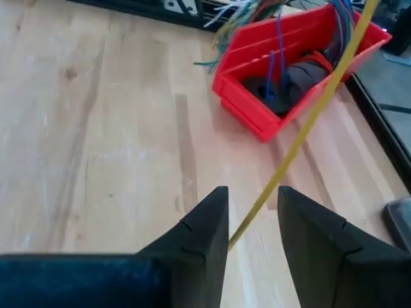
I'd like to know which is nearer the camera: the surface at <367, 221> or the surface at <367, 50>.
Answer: the surface at <367, 221>
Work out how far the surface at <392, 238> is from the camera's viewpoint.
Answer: 304mm
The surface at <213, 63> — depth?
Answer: 423mm
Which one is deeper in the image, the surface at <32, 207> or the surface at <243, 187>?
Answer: the surface at <243, 187>
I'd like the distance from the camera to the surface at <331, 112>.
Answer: 425mm
